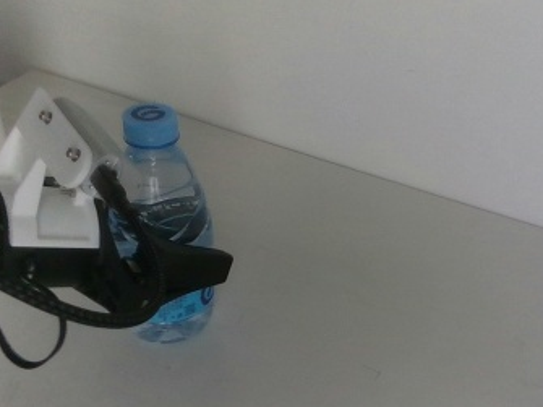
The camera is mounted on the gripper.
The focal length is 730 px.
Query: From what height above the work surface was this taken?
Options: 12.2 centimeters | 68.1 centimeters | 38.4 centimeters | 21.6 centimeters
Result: 38.4 centimeters
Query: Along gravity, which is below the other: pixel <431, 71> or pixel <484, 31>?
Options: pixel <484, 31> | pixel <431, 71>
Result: pixel <431, 71>
